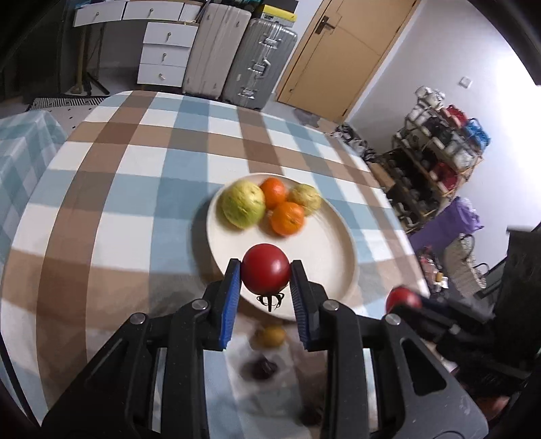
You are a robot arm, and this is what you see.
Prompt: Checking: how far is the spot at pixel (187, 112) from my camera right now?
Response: 41.6 cm

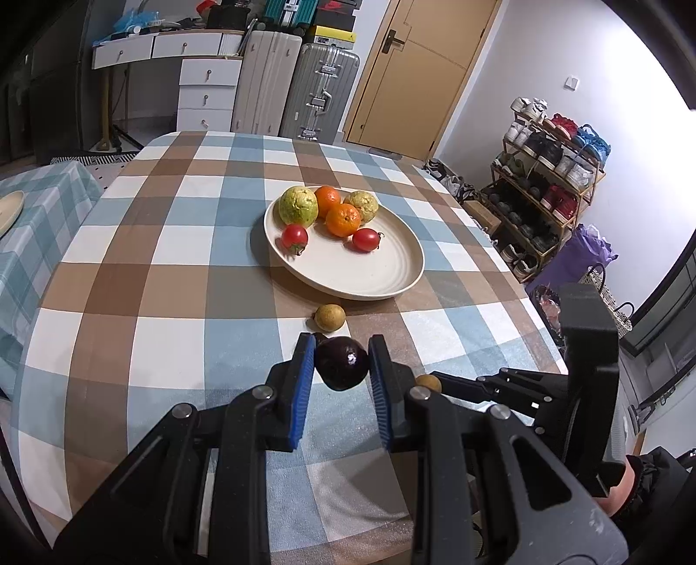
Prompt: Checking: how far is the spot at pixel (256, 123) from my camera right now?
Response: 149.7 cm

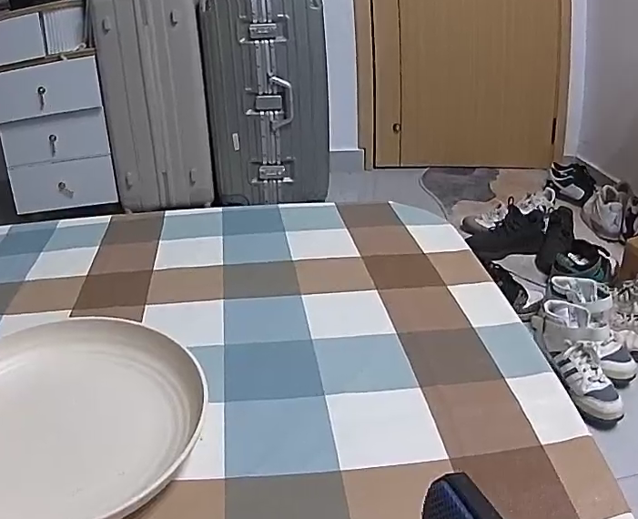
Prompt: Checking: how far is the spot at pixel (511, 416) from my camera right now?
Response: 35.8 cm

